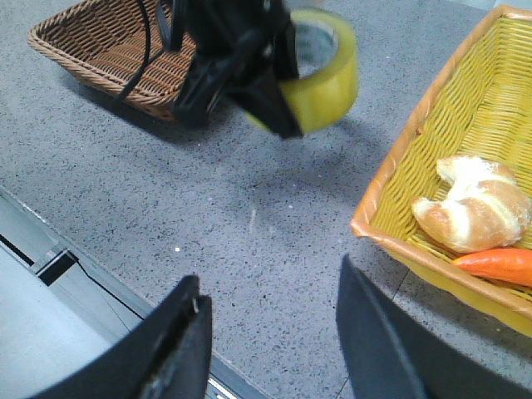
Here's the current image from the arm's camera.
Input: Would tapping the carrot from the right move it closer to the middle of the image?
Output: yes
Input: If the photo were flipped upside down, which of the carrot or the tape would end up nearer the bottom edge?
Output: the tape
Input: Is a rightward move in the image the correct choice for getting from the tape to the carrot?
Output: yes
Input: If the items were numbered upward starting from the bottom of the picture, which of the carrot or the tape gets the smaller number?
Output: the carrot
